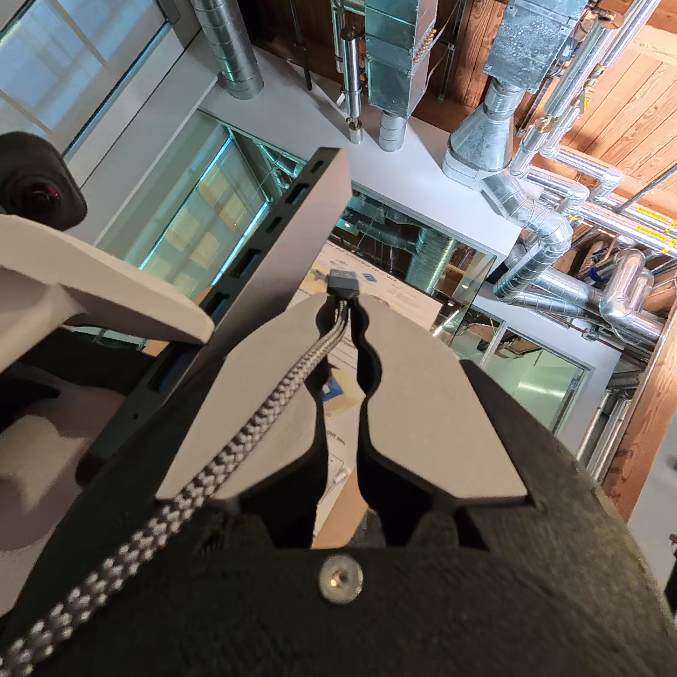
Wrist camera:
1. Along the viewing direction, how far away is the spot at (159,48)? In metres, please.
2.959 m
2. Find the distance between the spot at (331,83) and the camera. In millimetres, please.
3137 mm
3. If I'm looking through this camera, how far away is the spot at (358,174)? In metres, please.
2.985 m
